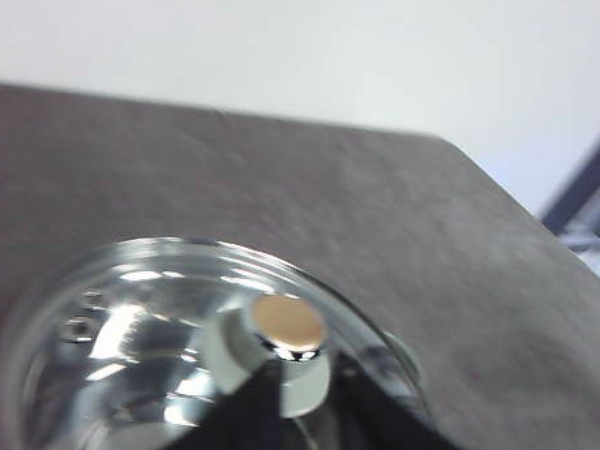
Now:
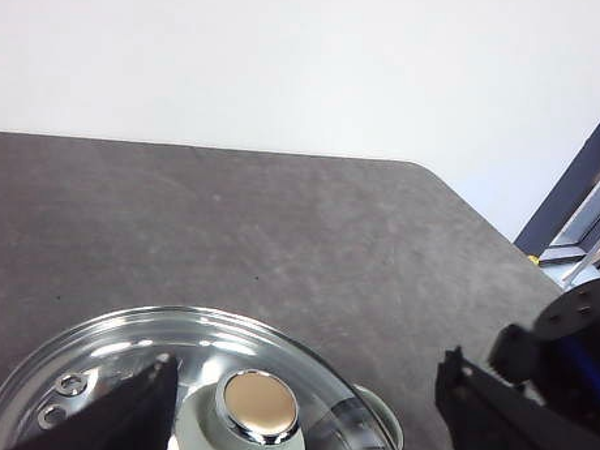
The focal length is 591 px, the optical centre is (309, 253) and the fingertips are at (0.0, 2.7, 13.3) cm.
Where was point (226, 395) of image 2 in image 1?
[254, 314]
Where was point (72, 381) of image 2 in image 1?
[94, 302]
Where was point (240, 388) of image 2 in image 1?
[269, 308]
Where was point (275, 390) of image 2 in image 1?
[305, 313]
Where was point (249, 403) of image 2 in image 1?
[277, 322]
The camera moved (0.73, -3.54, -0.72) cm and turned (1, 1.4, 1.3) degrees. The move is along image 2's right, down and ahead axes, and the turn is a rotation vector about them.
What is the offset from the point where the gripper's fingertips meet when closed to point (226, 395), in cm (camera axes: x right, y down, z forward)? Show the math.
In image 1: (254, 314)
Lens distortion: small
Without the rotation = (254, 314) rotated by (-1, -1.4, -1.3) degrees = (241, 326)
Parallax in y = 326 - 395 = -69 px
Pixels from centre = 326 - 253 = 73 px
Depth = (focal length * move down - pixels from centre * move ahead) / parallax = (591 * (-3.54) - 73 * (-0.72)) / (-69) = (-2092.14 - (-52.56)) / (-69) = -2039.58 / (-69) = 29.6 cm
Right of the camera = (x - centre x) * depth / focal length = (226 - 309) * 29.6 / 591 = -4.2 cm
Down from the camera = (y - centre y) * depth / focal length = (395 - 253) * 29.6 / 591 = 7.1 cm
Offset = (right, down, depth) - fingertips = (-4.2, 7.1, 29.6) - (0.0, 2.7, 13.3) = (-4.2, 4.4, 16.3) cm
Would closing now pinch that exact spot? no
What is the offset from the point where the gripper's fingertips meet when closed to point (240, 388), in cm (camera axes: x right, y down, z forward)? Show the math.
In image 1: (269, 308)
Lens distortion: small
Without the rotation = (269, 308) rotated by (-1, -1.4, -1.3) degrees = (256, 320)
Parallax in y = 320 - 388 = -68 px
Pixels from centre = 320 - 253 = 67 px
Depth = (focal length * move down - pixels from centre * move ahead) / parallax = (591 * (-3.54) - 67 * (-0.72)) / (-68) = (-2092.14 - (-48.24)) / (-68) = -2043.9 / (-68) = 30.1 cm
Right of the camera = (x - centre x) * depth / focal length = (240 - 309) * 30.1 / 591 = -3.5 cm
Down from the camera = (y - centre y) * depth / focal length = (388 - 253) * 30.1 / 591 = 6.9 cm
Offset = (right, down, depth) - fingertips = (-3.5, 6.9, 30.1) - (0.0, 2.7, 13.3) = (-3.5, 4.2, 16.8) cm
Would closing now pinch that exact spot? no
